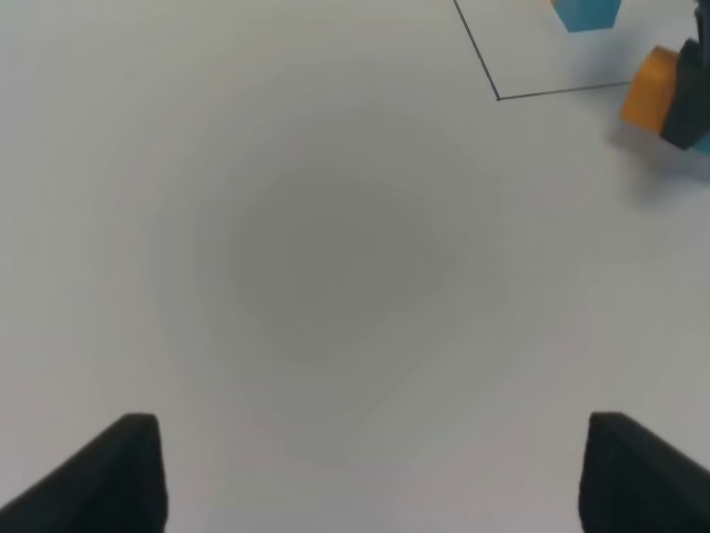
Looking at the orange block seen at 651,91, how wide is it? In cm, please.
around 2.8 cm
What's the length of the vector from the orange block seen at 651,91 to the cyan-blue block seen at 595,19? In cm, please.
around 16.0 cm
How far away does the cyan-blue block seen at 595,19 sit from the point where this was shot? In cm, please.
around 56.0 cm
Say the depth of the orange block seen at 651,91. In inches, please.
around 16.9 in
